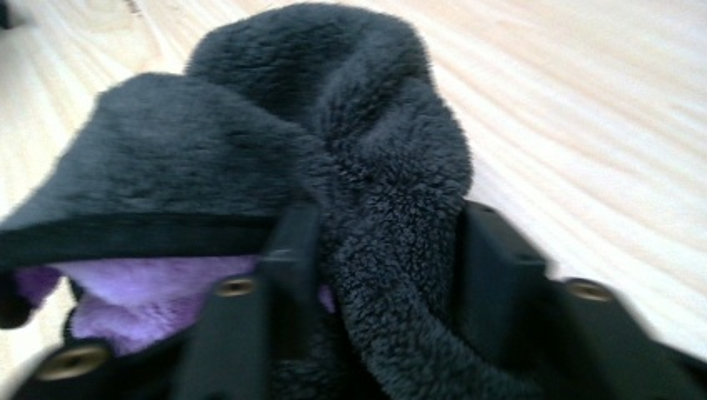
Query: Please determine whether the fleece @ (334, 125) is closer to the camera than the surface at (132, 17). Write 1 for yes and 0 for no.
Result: 1
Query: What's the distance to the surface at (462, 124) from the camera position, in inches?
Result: Around 7.0 in.
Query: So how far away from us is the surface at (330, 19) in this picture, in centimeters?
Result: I'd estimate 11.5 cm.
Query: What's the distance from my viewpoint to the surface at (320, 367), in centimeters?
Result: Looks like 8.6 cm.
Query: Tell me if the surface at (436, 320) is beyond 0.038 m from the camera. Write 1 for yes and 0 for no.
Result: 1
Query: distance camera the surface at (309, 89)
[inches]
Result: 4.5 in, roughly.
